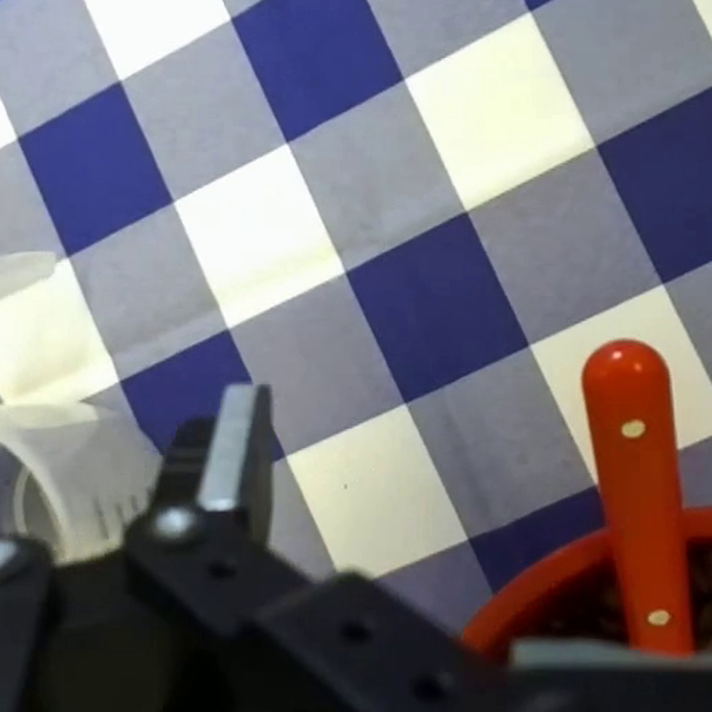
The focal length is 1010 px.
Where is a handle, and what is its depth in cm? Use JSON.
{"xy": [625, 380], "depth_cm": 20.5}
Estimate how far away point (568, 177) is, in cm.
29.3
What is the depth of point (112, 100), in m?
0.326
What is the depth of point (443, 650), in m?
0.088
